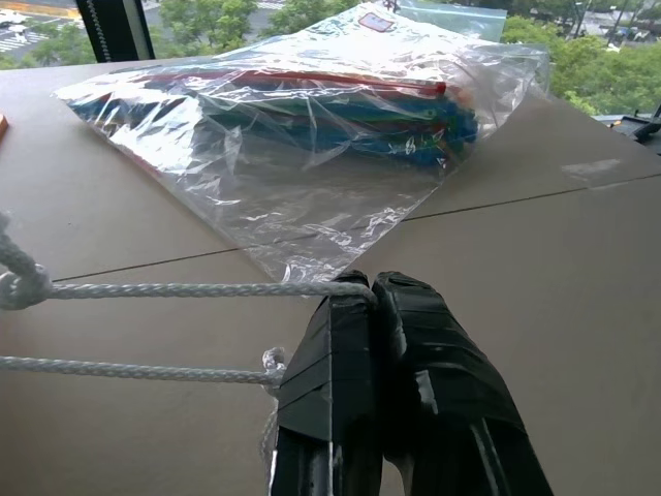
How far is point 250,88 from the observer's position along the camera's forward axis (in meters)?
0.351

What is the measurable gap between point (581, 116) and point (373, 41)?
23.6 centimetres

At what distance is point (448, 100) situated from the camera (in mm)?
357

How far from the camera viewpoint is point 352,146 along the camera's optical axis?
1.126 ft

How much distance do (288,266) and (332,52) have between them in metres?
0.275

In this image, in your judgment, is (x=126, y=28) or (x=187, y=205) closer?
(x=187, y=205)

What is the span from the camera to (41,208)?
0.294m

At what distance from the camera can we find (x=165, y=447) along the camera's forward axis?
0.168 m

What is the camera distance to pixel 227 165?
1.026 feet

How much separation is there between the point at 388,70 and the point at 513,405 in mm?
372

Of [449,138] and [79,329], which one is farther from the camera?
[449,138]

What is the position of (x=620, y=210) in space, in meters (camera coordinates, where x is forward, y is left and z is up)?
(0.304, -0.221, 0.028)

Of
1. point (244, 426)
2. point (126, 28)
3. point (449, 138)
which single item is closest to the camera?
point (244, 426)

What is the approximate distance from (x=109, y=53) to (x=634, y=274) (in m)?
0.965

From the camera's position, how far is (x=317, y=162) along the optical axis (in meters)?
0.326

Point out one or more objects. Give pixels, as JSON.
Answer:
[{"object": "cord", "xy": [185, 292]}]

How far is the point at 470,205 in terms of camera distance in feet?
0.989

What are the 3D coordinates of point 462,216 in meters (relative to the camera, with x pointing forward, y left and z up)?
(0.290, -0.097, 0.022)
